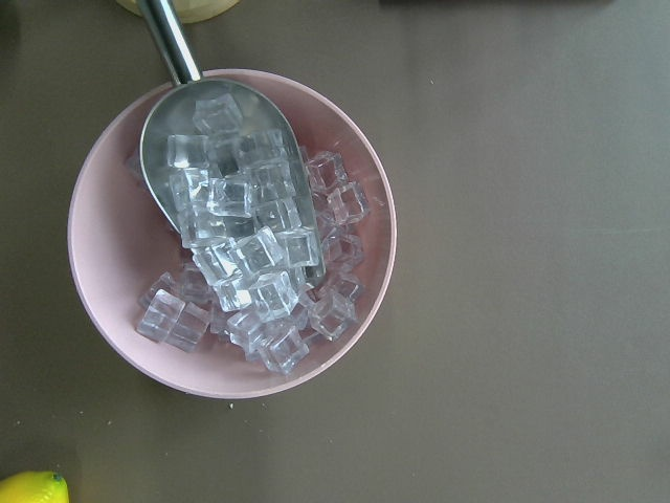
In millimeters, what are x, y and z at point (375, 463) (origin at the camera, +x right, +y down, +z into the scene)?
(31, 170, 384)

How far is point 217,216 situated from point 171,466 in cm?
21.8

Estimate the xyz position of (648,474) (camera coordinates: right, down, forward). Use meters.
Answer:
(0.249, 0.179, 0.384)

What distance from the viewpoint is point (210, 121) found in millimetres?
302

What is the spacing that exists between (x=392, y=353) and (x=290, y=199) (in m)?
0.159

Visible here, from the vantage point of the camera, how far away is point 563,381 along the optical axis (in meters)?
0.386

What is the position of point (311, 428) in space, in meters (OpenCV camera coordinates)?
(-0.020, 0.142, 0.385)

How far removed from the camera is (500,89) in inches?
15.44

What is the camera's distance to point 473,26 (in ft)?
1.292

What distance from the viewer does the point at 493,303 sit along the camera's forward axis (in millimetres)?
388

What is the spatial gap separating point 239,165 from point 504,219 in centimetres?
21.5

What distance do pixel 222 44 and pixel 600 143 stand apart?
1.039 ft

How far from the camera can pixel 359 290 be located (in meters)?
0.324

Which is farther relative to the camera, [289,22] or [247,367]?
[289,22]

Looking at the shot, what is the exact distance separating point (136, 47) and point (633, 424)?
1.651ft

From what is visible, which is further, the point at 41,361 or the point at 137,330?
the point at 41,361

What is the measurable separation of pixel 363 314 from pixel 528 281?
162 millimetres

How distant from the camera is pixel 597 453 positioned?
0.384m

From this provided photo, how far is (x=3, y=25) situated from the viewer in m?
0.395

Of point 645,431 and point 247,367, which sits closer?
point 247,367

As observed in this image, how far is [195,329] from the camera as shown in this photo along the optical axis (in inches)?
12.95
